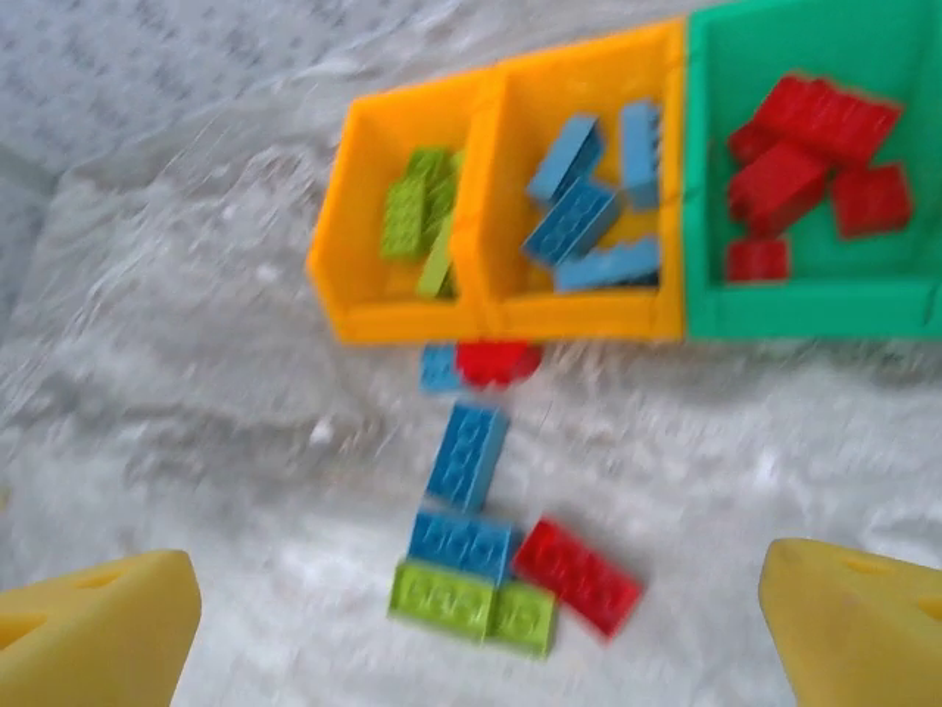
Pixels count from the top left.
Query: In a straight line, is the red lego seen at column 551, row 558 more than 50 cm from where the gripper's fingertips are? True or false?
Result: false
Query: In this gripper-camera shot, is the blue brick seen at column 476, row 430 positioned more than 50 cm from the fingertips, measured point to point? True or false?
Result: false
